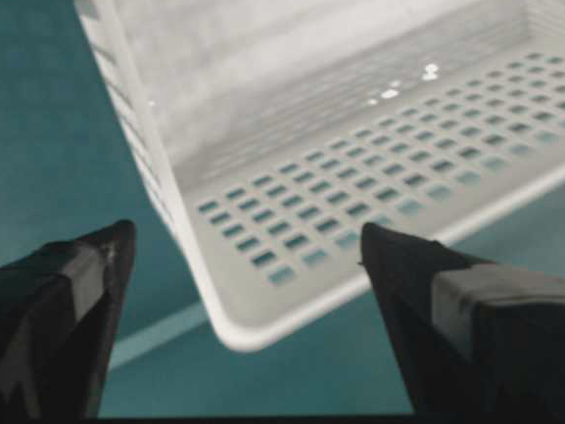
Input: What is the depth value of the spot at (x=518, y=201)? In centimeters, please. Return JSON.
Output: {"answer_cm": 25.1}
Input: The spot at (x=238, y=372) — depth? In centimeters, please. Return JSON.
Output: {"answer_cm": 37.2}
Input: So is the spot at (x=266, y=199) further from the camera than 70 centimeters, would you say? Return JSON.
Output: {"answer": false}
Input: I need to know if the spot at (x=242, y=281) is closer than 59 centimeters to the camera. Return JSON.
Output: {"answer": true}
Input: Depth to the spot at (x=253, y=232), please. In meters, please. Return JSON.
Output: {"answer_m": 0.279}
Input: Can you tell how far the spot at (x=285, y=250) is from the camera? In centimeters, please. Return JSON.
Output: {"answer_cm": 26.0}
